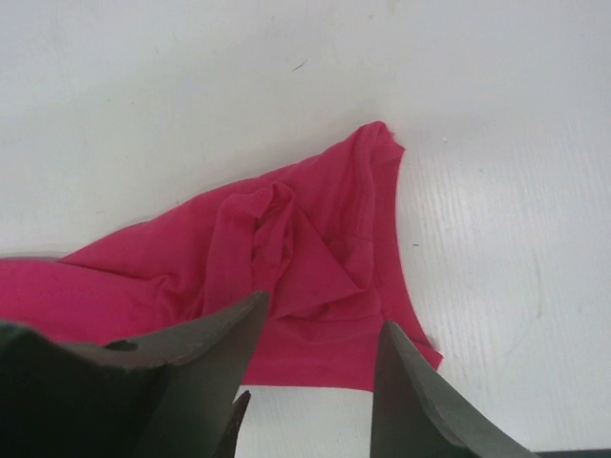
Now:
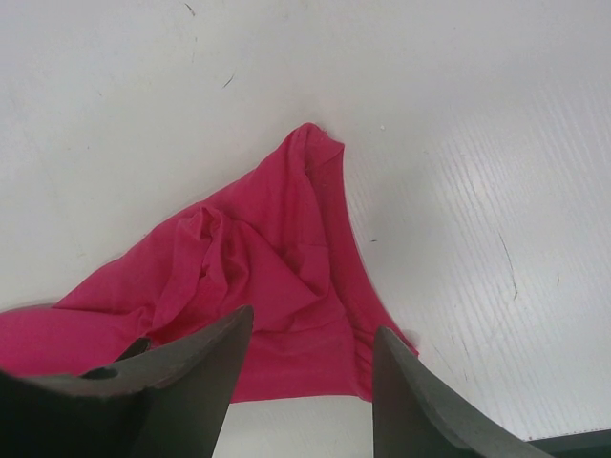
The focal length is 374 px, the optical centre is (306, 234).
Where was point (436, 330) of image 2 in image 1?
[459, 339]
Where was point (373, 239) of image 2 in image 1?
[416, 244]
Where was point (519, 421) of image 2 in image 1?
[521, 435]
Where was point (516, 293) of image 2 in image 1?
[539, 314]
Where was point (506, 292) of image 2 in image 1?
[531, 311]
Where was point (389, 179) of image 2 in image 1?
[443, 190]
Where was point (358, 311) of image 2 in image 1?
[392, 311]
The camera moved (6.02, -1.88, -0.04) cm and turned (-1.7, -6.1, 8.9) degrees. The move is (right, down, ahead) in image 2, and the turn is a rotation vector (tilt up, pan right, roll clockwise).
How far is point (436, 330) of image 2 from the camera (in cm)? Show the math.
Match in image 1: (459, 339)
Lens distortion: small
With the camera's turn undone = (459, 339) rotated by (1.7, 6.1, -8.9) degrees = (521, 303)
Parallax in x = 521 - 436 = 85 px
Pixels from centre = 521 - 306 = 215 px
Depth = (focal length * move right - pixels from centre * move ahead) / parallax = (374 * 6.02 - 215 * (-0.04)) / 85 = (2251.48 - (-8.6)) / 85 = 2260.08 / 85 = 26.6 cm
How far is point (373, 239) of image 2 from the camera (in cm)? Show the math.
Match in image 1: (416, 244)
Lens distortion: small
With the camera's turn undone = (416, 244) rotated by (1.7, 6.1, -8.9) degrees = (460, 212)
Parallax in x = 460 - 373 = 87 px
Pixels from centre = 460 - 306 = 154 px
Depth = (focal length * move right - pixels from centre * move ahead) / parallax = (374 * 6.02 - 154 * (-0.04)) / 87 = (2251.48 - (-6.16)) / 87 = 2257.64 / 87 = 25.9 cm
